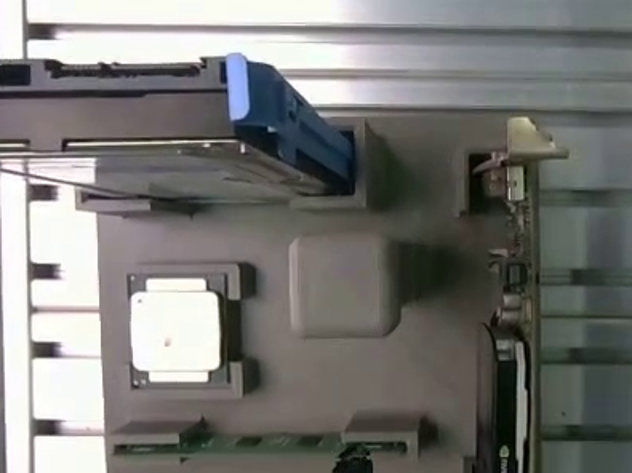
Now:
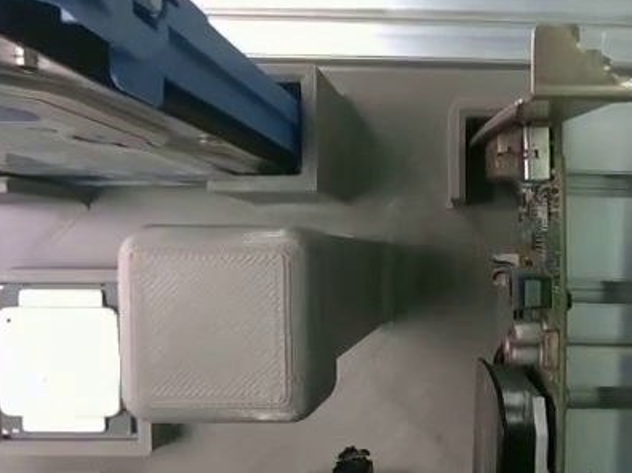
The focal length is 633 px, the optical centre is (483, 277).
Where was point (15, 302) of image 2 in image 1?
[143, 288]
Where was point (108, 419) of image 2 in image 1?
[210, 372]
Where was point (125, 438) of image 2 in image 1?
[223, 387]
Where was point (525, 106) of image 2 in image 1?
[505, 160]
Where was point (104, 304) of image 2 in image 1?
[208, 289]
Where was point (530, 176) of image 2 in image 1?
[511, 198]
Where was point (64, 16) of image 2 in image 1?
[269, 129]
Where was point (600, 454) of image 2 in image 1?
[571, 398]
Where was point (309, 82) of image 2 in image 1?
[359, 130]
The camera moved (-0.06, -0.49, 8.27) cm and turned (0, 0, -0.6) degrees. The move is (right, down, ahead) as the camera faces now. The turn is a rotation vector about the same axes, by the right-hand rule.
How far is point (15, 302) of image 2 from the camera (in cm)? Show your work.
Same point in image 1: (143, 288)
Lens distortion: too large to triangulate
Depth ~ 21.4 cm
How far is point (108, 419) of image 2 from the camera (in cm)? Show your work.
Same point in image 1: (210, 372)
Lens distortion: small
Corrected for the turn = (210, 372) rotated by (0, 0, 0.6) degrees = (209, 369)
Disparity in x = 209 - 108 = 101 px
Pixels from centre = 209 - 483 = -274 px
Depth = (focal length * move right - pixels from centre * move ahead) / disparity = (633 * (-0.06) - (-274) * 8.27) / 101 = (-37.98 - (-2265.98)) / 101 = 2228 / 101 = 22.1 cm
